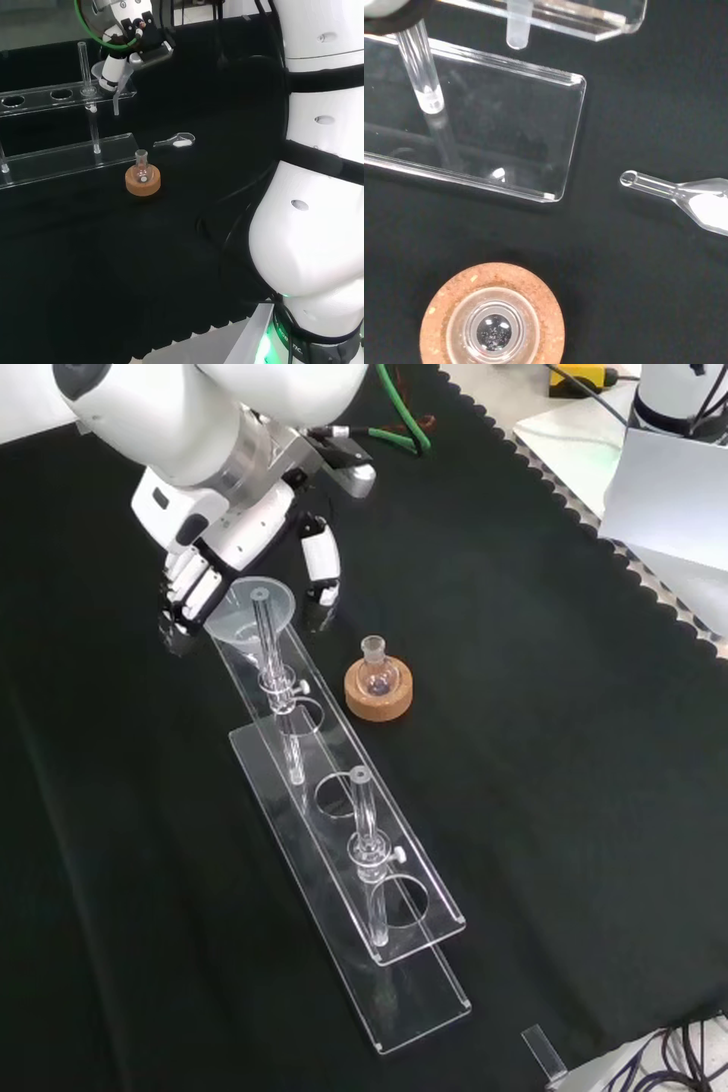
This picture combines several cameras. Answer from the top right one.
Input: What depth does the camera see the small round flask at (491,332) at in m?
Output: Approximately 0.260 m.
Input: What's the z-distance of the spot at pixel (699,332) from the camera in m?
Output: Approximately 0.293 m.
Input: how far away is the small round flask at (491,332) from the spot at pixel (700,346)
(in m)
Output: Approximately 0.131 m.
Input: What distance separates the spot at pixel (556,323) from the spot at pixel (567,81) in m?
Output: Approximately 0.172 m.
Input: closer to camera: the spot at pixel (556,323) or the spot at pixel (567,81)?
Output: The spot at pixel (556,323).
